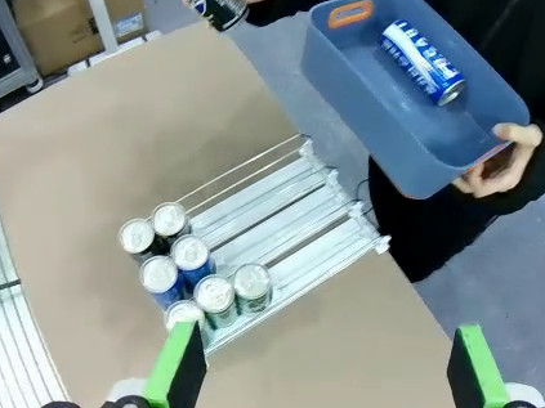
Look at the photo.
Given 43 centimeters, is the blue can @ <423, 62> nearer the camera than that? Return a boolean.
False
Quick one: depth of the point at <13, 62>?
179 centimeters or so.
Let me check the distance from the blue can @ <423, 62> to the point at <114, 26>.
They're about 179 centimeters apart.
